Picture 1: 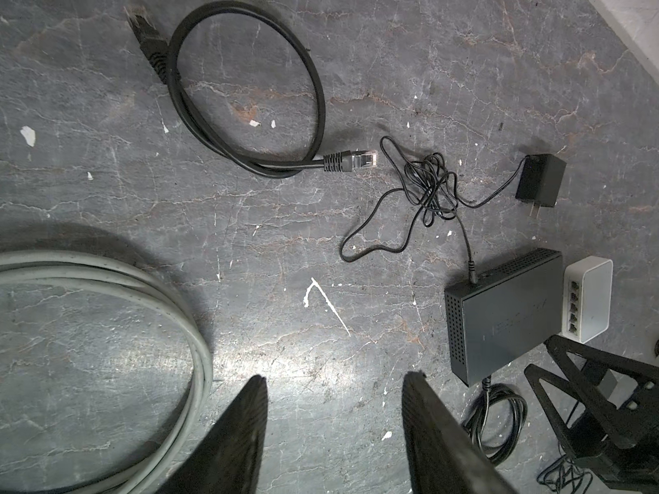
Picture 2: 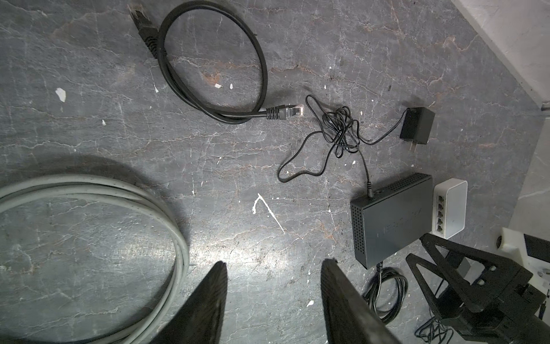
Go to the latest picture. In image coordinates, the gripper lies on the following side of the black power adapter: left.
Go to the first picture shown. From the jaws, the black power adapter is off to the right as seen in the photo.
